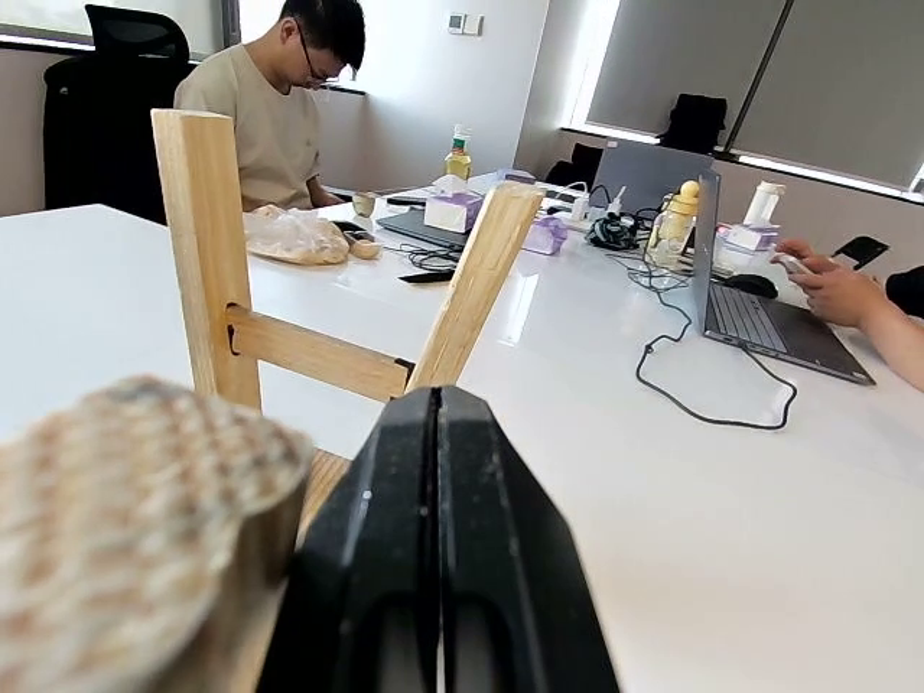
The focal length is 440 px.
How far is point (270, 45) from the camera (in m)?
1.033
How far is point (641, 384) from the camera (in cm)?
51.9
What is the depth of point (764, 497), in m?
0.381
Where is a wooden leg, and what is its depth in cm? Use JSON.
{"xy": [443, 352], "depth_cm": 18.1}
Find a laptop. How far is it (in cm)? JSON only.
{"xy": [771, 328], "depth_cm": 72.6}
